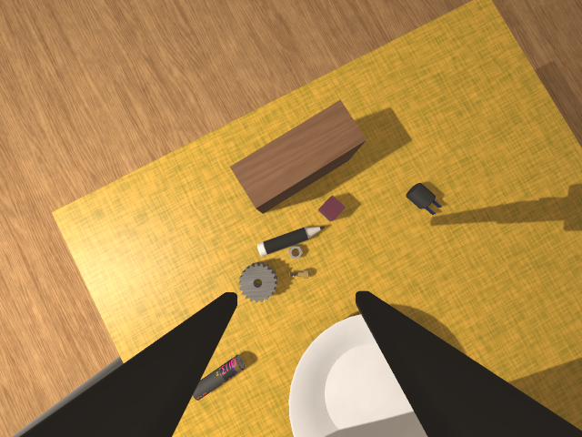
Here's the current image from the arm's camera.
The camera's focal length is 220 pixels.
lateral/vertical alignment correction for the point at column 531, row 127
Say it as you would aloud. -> Right thirty-three centimetres, up fifteen centimetres.
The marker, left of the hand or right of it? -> Left.
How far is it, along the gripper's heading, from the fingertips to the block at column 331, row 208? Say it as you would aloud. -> Sixteen centimetres.
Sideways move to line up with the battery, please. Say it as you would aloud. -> Left nine centimetres.
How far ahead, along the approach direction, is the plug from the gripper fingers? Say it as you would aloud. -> Seventeen centimetres.
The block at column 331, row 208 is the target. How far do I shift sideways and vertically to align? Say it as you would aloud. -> Right five centimetres, up four centimetres.
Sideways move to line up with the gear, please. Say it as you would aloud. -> Left five centimetres.
